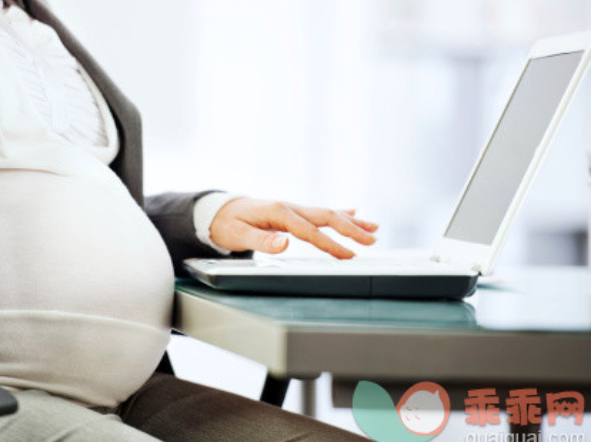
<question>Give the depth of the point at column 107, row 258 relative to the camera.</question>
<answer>~117.4 cm</answer>
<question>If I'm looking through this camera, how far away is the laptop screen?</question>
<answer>~117.6 cm</answer>
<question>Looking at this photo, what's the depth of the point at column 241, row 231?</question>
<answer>~133.1 cm</answer>
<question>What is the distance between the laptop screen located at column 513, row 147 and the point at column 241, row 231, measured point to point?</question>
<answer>~30.7 cm</answer>
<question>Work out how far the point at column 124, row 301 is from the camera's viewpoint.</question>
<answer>~117.0 cm</answer>
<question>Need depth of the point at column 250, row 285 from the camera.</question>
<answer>~103.7 cm</answer>
